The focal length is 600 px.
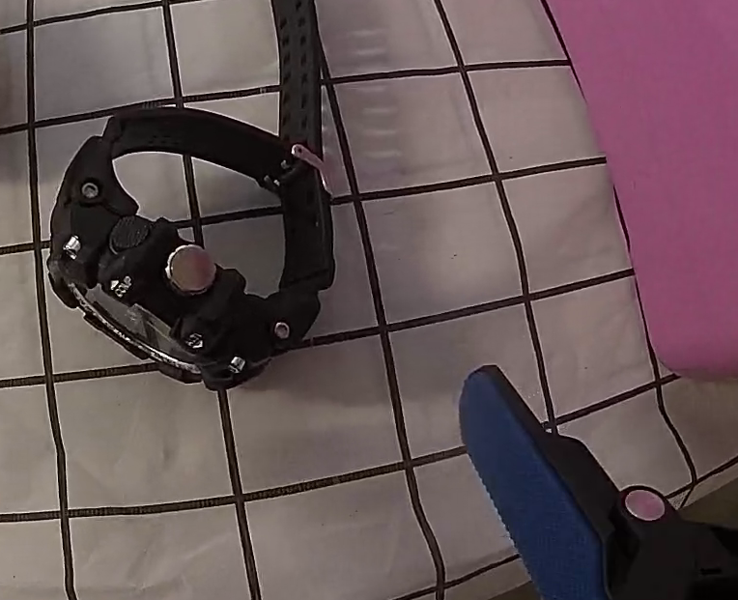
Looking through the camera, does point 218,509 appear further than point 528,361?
No

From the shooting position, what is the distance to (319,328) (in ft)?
0.55

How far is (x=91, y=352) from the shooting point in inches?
5.94

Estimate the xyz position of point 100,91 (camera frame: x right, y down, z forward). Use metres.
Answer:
(-0.081, -0.064, 0.162)

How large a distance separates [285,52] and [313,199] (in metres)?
0.06

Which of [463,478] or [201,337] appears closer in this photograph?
[201,337]

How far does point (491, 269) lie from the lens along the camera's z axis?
0.595 feet

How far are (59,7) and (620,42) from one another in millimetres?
185

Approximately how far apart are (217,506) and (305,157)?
0.10 metres

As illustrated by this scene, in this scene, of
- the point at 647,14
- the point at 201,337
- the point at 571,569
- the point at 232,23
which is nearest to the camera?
the point at 571,569

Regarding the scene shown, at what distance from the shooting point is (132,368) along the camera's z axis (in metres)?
0.15

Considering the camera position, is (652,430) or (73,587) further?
(652,430)

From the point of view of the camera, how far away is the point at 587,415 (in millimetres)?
180

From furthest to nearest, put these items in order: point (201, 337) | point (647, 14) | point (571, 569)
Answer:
point (647, 14)
point (201, 337)
point (571, 569)

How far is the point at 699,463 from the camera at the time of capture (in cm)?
17.8

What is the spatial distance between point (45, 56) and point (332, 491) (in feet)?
0.53

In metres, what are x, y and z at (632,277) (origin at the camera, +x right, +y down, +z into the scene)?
(0.092, -0.005, 0.193)

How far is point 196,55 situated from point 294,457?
0.12m

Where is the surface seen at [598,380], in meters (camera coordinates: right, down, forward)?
(0.076, 0.027, 0.184)

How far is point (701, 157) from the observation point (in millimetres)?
140

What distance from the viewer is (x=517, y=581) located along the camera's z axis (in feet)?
0.52

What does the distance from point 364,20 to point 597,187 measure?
0.10 meters

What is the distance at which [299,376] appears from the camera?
0.16m
